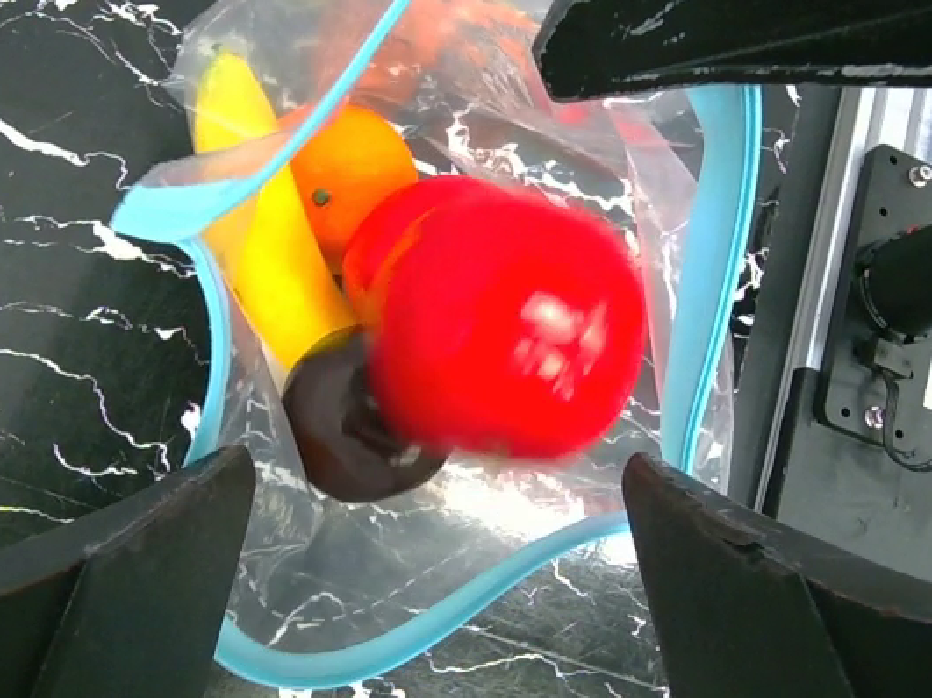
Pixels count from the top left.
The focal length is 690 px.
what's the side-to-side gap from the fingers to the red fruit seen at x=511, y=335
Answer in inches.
right: 0.7 inches
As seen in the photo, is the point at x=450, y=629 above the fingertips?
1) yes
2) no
2)
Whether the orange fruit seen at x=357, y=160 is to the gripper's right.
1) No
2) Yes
1)
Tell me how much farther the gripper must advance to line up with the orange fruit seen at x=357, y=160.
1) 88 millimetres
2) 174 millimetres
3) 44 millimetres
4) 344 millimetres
2)
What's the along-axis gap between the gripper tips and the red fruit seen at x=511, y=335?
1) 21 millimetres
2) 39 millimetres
2)
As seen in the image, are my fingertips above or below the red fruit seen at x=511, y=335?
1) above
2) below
2)
